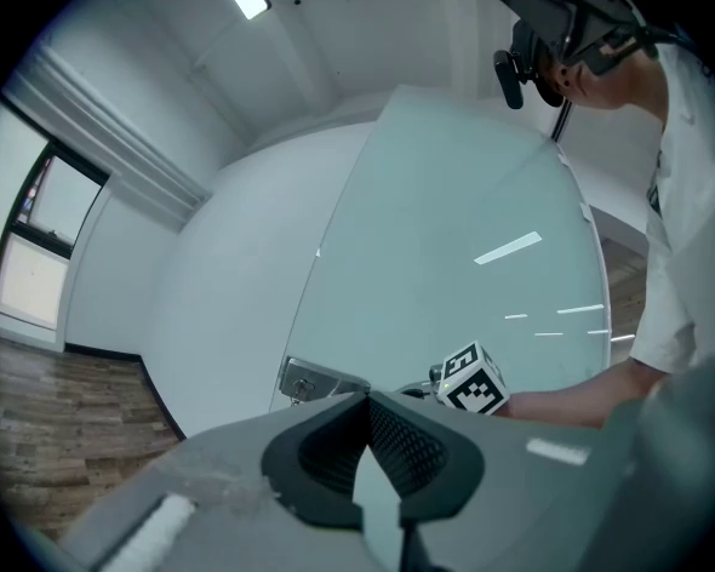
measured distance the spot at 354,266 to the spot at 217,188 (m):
1.911
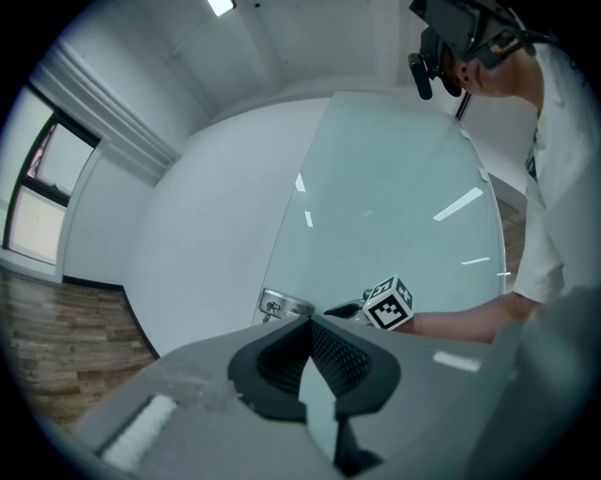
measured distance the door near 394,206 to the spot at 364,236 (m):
0.152
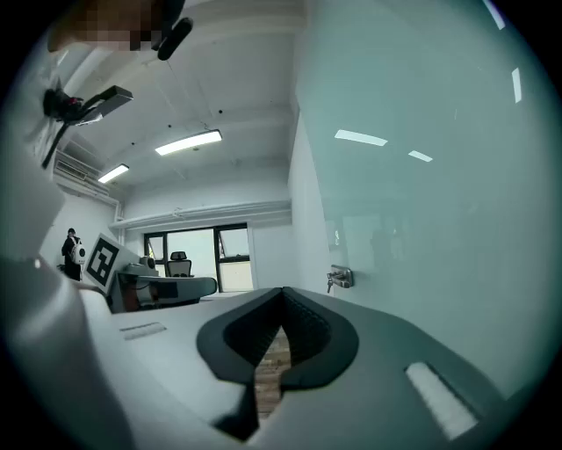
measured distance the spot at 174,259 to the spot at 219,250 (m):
1.038
